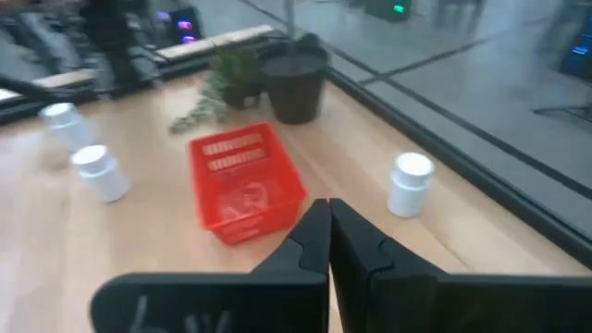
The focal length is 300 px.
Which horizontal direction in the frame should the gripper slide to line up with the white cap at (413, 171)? right
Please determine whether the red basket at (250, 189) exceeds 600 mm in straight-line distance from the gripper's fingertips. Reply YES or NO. NO
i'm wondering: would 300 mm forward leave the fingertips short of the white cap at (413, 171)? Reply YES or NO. NO
